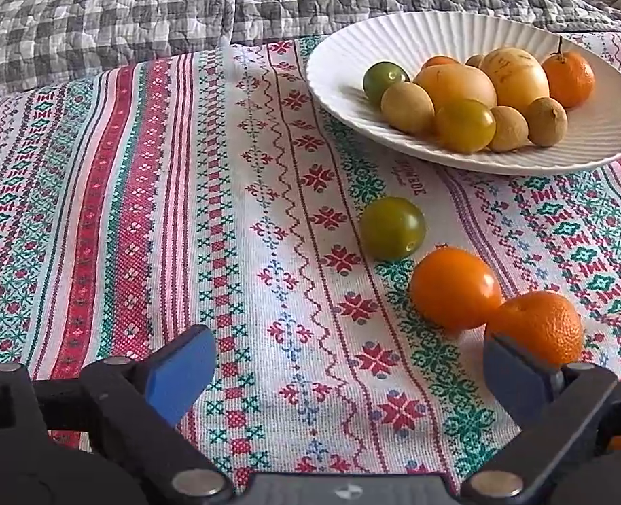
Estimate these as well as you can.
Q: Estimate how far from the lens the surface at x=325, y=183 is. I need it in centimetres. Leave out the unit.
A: 26.6
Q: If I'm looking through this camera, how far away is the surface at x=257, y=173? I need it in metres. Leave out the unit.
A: 0.271
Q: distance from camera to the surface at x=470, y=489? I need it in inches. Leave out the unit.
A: 2.4
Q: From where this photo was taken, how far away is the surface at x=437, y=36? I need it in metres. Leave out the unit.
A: 0.344
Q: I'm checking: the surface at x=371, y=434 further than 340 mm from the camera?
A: no
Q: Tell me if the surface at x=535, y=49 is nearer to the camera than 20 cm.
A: no
